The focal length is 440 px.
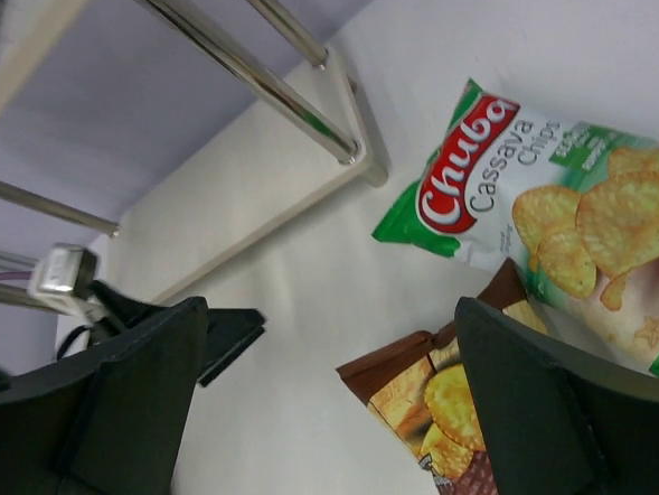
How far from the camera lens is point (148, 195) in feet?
2.35

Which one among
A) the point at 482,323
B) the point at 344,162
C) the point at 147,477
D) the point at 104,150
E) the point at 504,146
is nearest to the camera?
the point at 147,477

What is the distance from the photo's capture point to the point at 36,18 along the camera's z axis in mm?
277

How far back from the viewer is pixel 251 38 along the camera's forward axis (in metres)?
0.65

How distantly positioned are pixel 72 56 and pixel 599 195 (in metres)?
0.67

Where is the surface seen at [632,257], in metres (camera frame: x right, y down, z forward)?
(0.196, 0.006, 0.277)

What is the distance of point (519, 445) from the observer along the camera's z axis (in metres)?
0.10

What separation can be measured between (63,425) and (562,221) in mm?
311

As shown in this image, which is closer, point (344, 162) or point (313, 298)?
point (344, 162)

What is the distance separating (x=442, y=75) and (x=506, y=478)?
0.49 metres

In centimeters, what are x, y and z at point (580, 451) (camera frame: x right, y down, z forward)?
(4.3, 3.5, 7.4)

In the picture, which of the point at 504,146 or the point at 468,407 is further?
the point at 504,146

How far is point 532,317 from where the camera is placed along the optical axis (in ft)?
1.04

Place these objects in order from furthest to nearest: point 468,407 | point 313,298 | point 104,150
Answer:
point 104,150 > point 313,298 > point 468,407

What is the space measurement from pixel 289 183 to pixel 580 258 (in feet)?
1.06

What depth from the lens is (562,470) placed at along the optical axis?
80mm

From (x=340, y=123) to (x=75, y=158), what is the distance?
1.730 feet

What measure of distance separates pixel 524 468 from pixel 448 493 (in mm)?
233

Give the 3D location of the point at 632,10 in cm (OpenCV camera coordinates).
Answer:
(28.2, -22.0, 40.0)

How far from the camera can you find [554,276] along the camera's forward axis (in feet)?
1.02

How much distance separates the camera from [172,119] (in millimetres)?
736

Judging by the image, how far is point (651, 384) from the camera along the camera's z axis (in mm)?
73

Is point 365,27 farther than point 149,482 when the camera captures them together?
Yes
